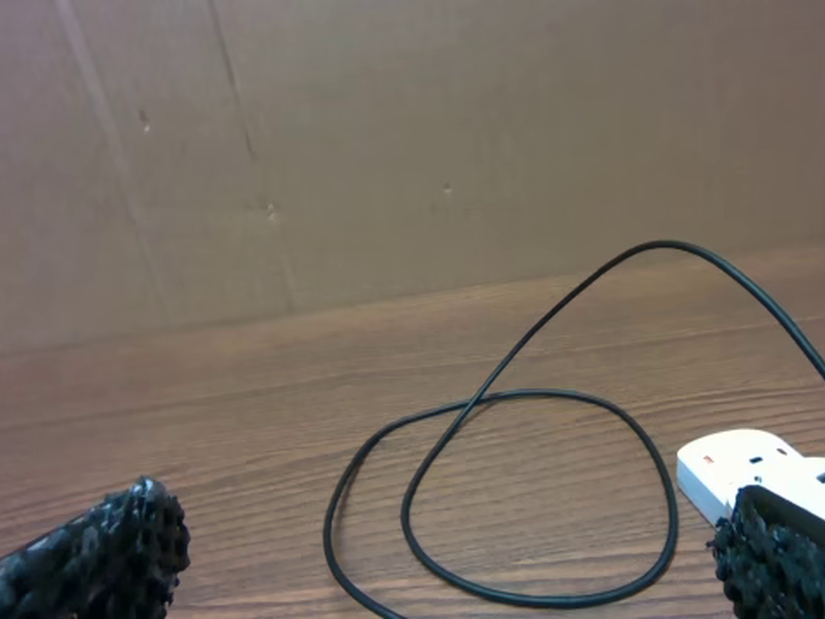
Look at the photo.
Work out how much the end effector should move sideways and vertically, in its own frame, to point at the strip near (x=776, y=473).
right by 15.5 centimeters / down by 11.8 centimeters
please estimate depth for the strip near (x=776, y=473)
27.4 centimeters
